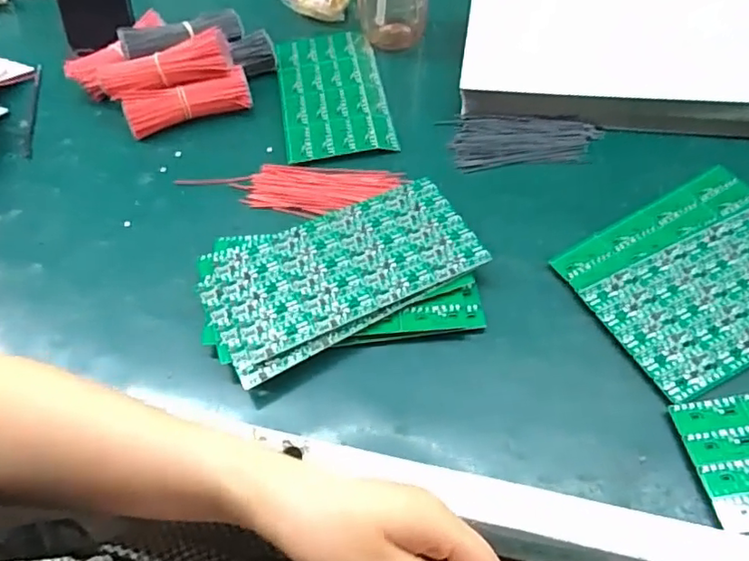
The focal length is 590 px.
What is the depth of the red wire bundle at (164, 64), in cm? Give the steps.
Edges: (102, 91), (229, 46)
Real size ≈ 12.9 cm
Size in pixels = √((229 − 102)² + (91 − 46)²) = 135 px
Depth = focal length × real size / size in pixels = 590 × 12.9 / 135 = 56.4 cm
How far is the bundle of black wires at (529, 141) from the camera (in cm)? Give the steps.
Edges: (448, 146), (602, 132)
Real size ≈ 14.2 cm
Size in pixels = √((602 − 448)² + (146 − 132)²) = 155 px
Depth = focal length × real size / size in pixels = 590 × 14.2 / 155 = 54.1 cm
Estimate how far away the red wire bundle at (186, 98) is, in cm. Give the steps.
Edges: (125, 119), (248, 84)
Real size ≈ 12.5 cm
Size in pixels = √((248 − 125)² + (119 − 84)²) = 128 px
Depth = focal length × real size / size in pixels = 590 × 12.5 / 128 = 57.6 cm
